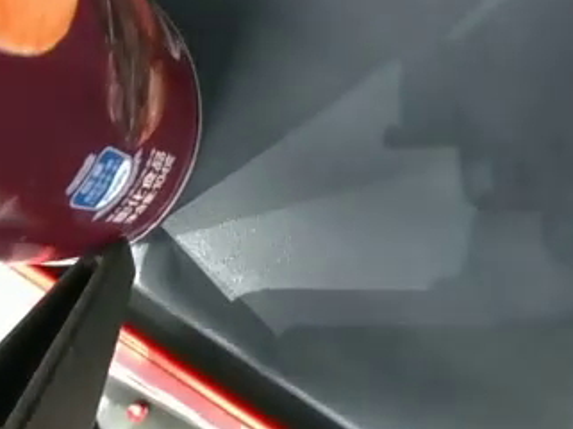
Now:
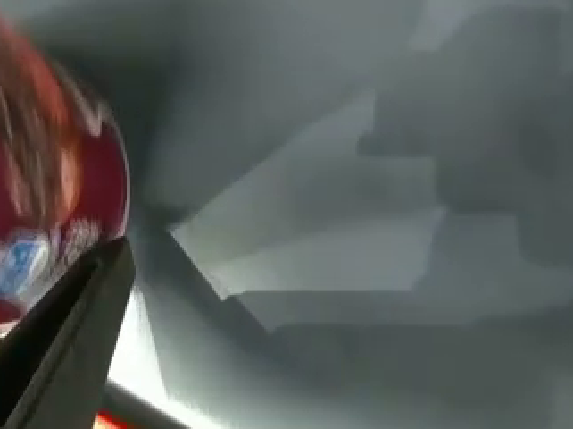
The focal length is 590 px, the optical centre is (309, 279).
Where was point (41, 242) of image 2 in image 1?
[126, 155]
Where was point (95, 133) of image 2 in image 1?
[176, 57]
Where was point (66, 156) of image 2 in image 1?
[153, 73]
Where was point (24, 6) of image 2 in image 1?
out of view
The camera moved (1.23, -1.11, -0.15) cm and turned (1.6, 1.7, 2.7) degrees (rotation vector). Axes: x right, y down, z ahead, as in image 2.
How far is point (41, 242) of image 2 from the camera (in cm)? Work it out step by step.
Same point in image 1: (126, 155)
Lens distortion: small
Without the rotation = (126, 155) rotated by (-1.6, -1.7, -2.7) degrees = (102, 180)
Parallax in y = 180 − 242 = -62 px
Pixels from centre = 180 − 279 = -99 px
Depth = (focal length × move down − pixels from centre × move ahead) ÷ parallax = (590 × (-1.11) − (-99) × (-0.15)) ÷ (-62) = (-654.9 − 14.85) ÷ (-62) = -669.75 ÷ (-62) = 10.8 cm
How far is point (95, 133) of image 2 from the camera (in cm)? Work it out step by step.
Same point in image 1: (176, 57)
Lens distortion: small
Without the rotation = (176, 57) rotated by (-1.6, -1.7, -2.7) degrees = (149, 81)
Parallax in x = 149 − 95 = 54 px
Pixels from centre = 149 − 309 = -160 px
Depth = (focal length × move right − pixels from centre × move ahead) ÷ parallax = (590 × 1.23 − (-160) × (-0.15)) ÷ 54 = (725.7 − 24) ÷ 54 = 701.7 ÷ 54 = 13.0 cm
